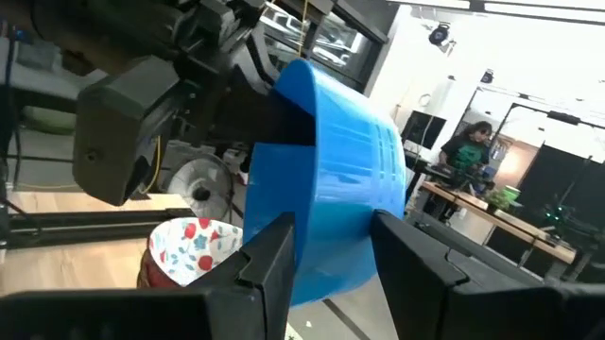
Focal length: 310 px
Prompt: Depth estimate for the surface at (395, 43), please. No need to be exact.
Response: 465 centimeters

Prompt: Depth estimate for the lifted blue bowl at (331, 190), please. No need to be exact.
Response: 10 centimeters

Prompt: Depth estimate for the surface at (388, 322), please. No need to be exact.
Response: 210 centimeters

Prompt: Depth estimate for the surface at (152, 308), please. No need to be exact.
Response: 3 centimeters

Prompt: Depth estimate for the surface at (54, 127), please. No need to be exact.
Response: 264 centimeters

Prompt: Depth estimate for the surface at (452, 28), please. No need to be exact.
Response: 460 centimeters

